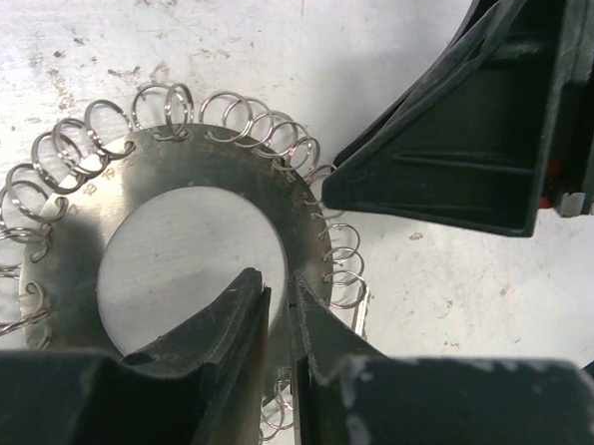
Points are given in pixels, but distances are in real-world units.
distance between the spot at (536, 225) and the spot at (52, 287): 315 mm
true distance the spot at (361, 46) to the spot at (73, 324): 194 mm
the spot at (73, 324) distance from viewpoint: 168 mm
